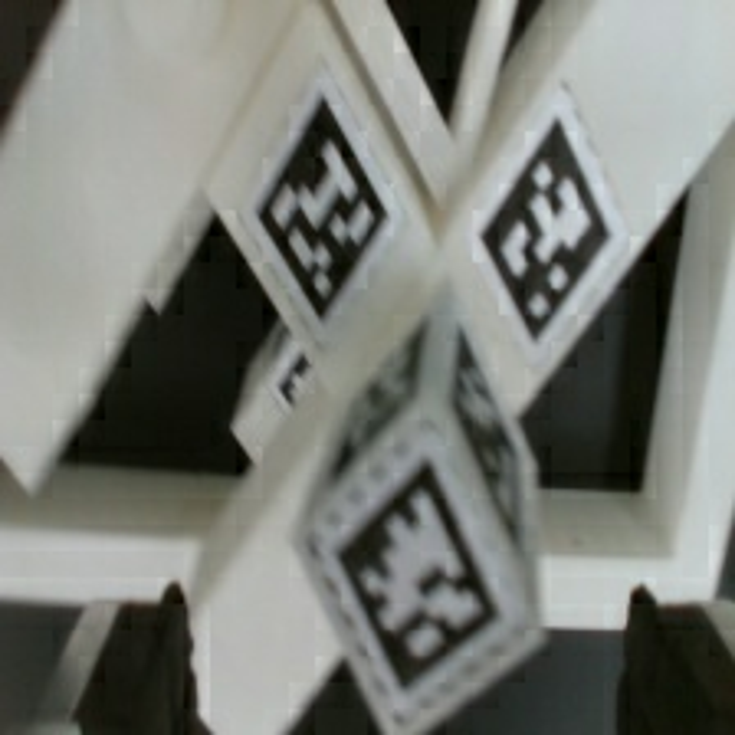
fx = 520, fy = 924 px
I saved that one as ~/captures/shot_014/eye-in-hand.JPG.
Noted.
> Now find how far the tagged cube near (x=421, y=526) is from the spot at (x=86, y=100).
8.2 cm.
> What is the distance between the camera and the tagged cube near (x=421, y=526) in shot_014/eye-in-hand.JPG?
8.6 cm.
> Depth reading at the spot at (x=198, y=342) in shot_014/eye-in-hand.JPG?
22.2 cm.
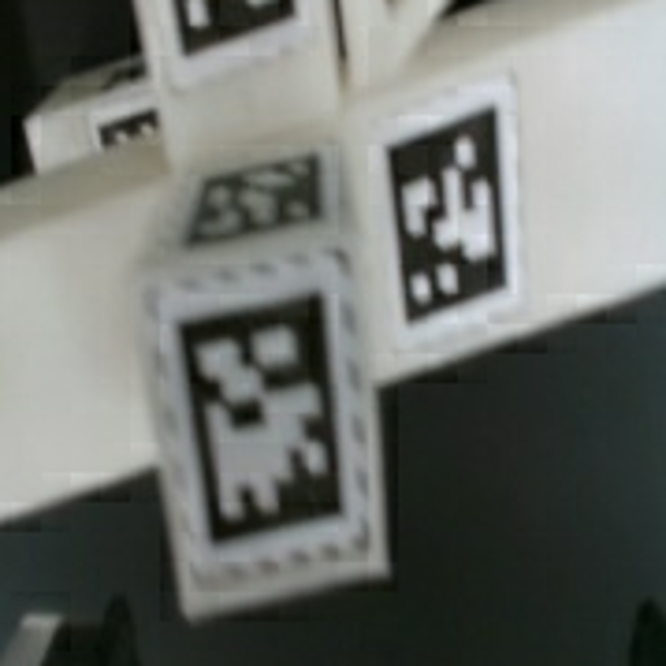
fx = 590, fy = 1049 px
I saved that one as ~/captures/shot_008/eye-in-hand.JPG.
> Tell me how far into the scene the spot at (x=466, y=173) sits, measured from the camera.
9.6 cm.
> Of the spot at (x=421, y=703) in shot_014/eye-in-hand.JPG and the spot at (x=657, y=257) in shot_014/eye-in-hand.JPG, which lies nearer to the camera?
The spot at (x=421, y=703) in shot_014/eye-in-hand.JPG.
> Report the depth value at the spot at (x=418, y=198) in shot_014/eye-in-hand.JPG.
11.5 cm.
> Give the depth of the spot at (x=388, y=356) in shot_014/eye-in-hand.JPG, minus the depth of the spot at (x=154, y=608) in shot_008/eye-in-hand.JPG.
-11.2 cm.
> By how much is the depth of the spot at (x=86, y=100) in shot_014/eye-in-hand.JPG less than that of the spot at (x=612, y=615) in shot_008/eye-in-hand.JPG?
11.9 cm.
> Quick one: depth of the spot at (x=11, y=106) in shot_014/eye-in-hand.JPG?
19.8 cm.
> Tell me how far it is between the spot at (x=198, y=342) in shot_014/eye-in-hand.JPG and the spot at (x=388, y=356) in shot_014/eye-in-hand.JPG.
13.5 cm.
